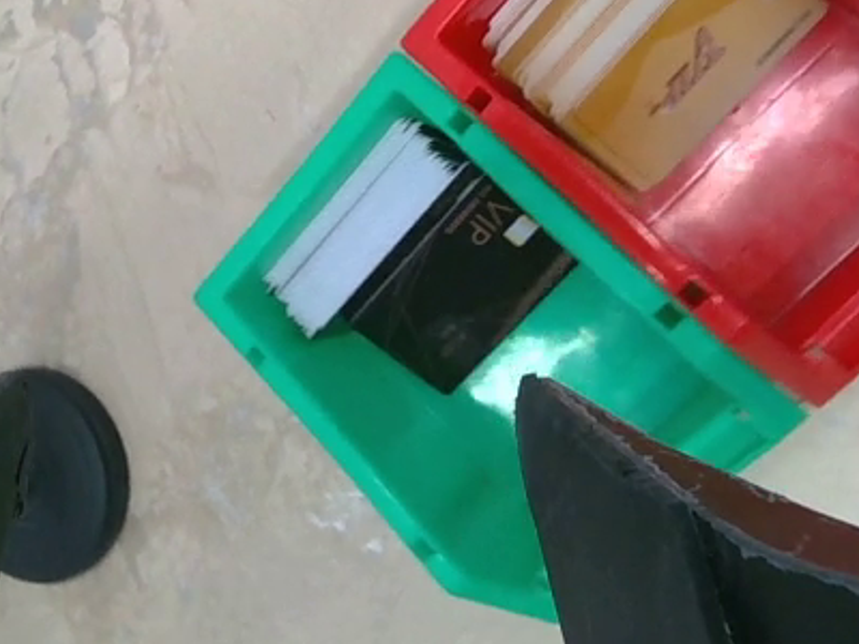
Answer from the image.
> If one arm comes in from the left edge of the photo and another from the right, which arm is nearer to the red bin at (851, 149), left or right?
right
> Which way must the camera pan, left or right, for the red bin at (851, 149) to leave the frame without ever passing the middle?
left
